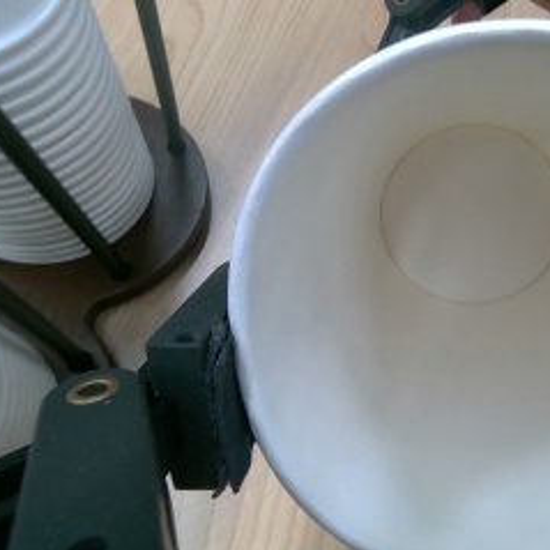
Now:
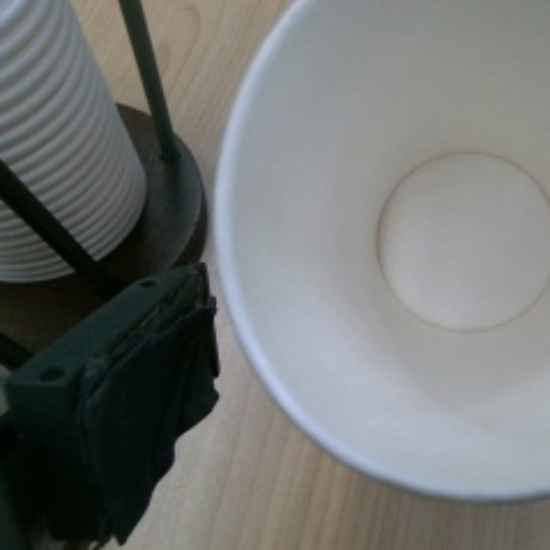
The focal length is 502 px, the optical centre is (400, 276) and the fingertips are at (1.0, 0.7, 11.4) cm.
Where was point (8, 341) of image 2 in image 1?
[40, 318]
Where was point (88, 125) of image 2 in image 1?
[106, 118]
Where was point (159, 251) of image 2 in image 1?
[167, 236]
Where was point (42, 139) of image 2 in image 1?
[66, 130]
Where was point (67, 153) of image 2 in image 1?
[87, 143]
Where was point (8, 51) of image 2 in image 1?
[42, 50]
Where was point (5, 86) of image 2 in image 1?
[37, 82]
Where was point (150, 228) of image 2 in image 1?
[158, 214]
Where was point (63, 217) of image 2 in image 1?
[82, 202]
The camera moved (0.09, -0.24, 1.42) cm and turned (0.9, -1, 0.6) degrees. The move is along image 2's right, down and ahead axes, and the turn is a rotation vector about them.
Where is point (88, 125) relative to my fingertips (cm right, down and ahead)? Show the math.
Same point in image 1: (106, 118)
Lens distortion: small
Without the rotation = (106, 118) rotated by (-0.9, 1, -0.6) degrees = (117, 131)
Parallax in x = 117 - 88 = 29 px
Pixels from centre = 117 - 400 = -283 px
Depth = (focal length * move right - pixels from centre * move ahead) / parallax = (502 * 0.09 - (-283) * 1.42) / 29 = (45.18 - (-401.86)) / 29 = 447.04 / 29 = 15.4 cm
Right of the camera = (x - centre x) * depth / focal length = (88 - 400) * 15.4 / 502 = -9.6 cm
Down from the camera = (y - centre y) * depth / focal length = (125 - 276) * 15.4 / 502 = -4.6 cm
Offset = (right, down, depth) - fingertips = (-9.6, -4.6, 15.4) - (1.0, 0.7, 11.4) = (-10.6, -5.3, 4.0) cm
Between the fingers? no
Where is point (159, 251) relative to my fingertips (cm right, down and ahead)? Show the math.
Same point in image 1: (167, 236)
Lens distortion: small
Without the rotation = (167, 236) rotated by (-0.9, 1, -0.6) degrees = (177, 247)
Parallax in x = 177 - 159 = 18 px
Pixels from centre = 177 - 400 = -223 px
Depth = (focal length * move right - pixels from centre * move ahead) / parallax = (502 * 0.09 - (-223) * 1.42) / 18 = (45.18 - (-316.66)) / 18 = 361.84 / 18 = 20.1 cm
Right of the camera = (x - centre x) * depth / focal length = (159 - 400) * 20.1 / 502 = -9.6 cm
Down from the camera = (y - centre y) * depth / focal length = (251 - 276) * 20.1 / 502 = -1.0 cm
Offset = (right, down, depth) - fingertips = (-9.6, -1.0, 20.1) - (1.0, 0.7, 11.4) = (-10.6, -1.7, 8.7) cm
Between the fingers? no
